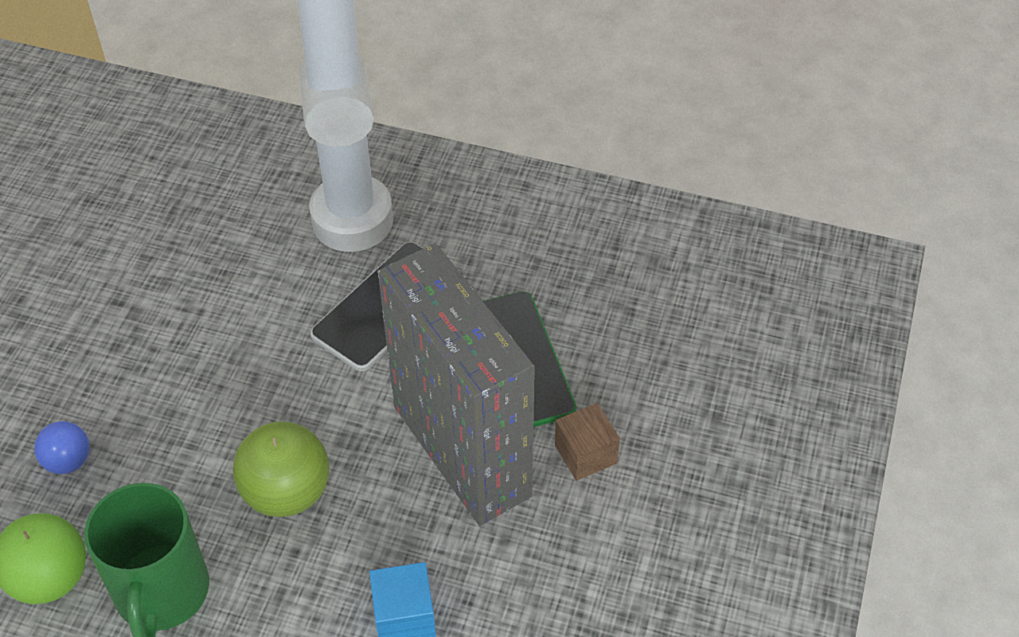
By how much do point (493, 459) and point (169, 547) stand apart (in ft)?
0.981

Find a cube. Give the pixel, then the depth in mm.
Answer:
(587, 441), 1268 mm

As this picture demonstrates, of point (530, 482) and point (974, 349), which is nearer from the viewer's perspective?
point (530, 482)

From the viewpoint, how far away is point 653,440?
1.319 metres

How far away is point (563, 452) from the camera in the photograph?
1298mm

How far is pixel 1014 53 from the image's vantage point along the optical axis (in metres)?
2.841

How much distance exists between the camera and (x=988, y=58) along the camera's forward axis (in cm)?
283.3

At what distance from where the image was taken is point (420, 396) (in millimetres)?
1241

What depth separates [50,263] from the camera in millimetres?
1449

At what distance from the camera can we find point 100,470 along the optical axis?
1.301m

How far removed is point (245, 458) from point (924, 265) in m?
1.613

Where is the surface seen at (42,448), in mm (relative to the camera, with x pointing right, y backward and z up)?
(-412, -1267, -115)

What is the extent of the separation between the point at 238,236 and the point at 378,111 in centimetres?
131.5

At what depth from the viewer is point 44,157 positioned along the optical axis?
154.0 cm

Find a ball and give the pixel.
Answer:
[61, 447]

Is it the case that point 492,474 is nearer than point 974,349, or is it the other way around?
point 492,474

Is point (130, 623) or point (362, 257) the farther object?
point (362, 257)

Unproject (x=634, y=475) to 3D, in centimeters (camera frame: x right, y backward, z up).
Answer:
(11.3, -129.6, -14.2)

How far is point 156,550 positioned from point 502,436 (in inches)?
12.89
